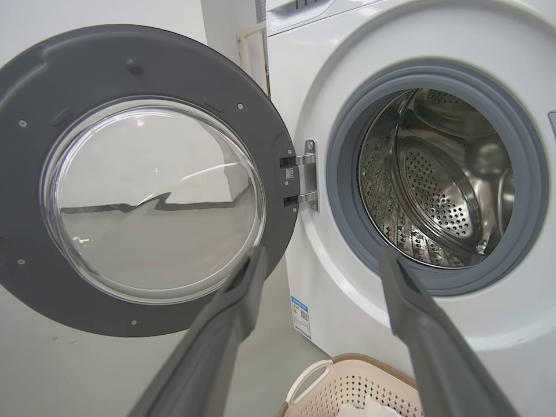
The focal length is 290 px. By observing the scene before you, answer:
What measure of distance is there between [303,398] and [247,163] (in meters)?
0.406

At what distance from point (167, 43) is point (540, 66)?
17.04 inches

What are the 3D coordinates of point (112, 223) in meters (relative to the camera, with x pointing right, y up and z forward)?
(-0.230, -0.021, 0.416)

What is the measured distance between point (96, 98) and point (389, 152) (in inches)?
24.23

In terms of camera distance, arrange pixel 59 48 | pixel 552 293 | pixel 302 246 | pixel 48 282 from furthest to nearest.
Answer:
pixel 302 246 > pixel 48 282 > pixel 59 48 > pixel 552 293

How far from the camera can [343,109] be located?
45.0 centimetres

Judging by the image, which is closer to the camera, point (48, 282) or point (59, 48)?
point (59, 48)

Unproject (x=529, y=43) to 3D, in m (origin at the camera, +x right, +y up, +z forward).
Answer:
(0.245, 0.163, 0.242)

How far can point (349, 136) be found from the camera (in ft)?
1.563

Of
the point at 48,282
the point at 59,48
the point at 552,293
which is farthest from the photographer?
the point at 48,282

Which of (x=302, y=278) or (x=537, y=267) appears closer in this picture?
(x=537, y=267)

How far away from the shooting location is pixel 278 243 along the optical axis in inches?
21.75

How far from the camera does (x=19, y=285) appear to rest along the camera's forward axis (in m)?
0.392

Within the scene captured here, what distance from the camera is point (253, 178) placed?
483mm

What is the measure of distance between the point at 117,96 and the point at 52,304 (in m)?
0.298

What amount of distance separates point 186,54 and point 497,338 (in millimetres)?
570

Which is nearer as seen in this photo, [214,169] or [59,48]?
[59,48]

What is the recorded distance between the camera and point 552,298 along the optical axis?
0.285 m

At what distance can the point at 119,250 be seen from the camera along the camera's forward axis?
431 millimetres

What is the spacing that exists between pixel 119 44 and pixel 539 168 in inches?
20.01

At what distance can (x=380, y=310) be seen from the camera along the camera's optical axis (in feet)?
1.653

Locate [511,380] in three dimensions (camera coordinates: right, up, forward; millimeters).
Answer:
(304, -227, 329)

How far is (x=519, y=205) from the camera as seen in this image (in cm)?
28.9
